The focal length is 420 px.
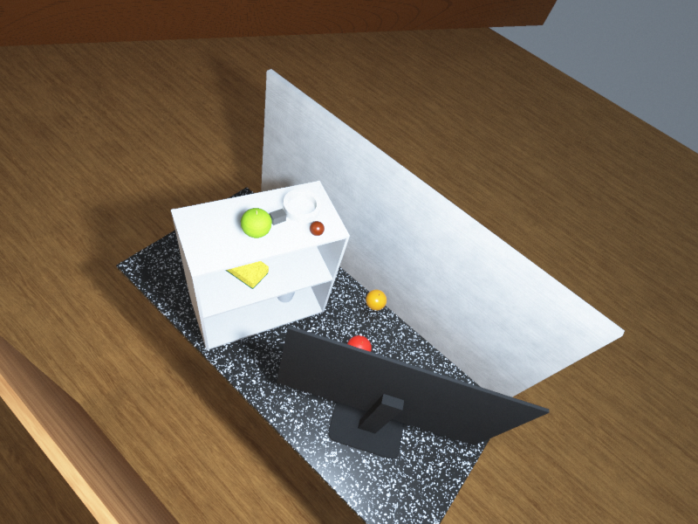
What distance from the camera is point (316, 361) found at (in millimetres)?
1002

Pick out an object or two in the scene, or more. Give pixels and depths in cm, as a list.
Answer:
- block (277, 217): 105.9 cm
- monitor (393, 392): 103.8 cm

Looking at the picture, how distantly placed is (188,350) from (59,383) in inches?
21.22

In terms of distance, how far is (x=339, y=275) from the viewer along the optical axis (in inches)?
61.41

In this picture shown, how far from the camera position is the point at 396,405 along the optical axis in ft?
3.431

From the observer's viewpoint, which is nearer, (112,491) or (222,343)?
(112,491)

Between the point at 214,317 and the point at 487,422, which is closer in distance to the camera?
the point at 487,422

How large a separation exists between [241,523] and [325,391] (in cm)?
96.2

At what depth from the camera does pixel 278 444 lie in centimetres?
188.6

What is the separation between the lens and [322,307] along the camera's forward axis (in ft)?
4.731

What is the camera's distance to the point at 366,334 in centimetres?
144.9

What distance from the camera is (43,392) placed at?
3.645 ft

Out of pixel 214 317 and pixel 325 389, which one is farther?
pixel 214 317

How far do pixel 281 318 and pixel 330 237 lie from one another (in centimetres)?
44.4

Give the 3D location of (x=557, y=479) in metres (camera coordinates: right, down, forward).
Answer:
(1.017, 1.059, 2.055)

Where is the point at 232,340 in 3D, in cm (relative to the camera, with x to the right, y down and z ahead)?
(-36.9, 24.8, 133.3)

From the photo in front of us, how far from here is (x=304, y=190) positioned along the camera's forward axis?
1.128 meters

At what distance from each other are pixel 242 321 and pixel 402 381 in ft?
2.060
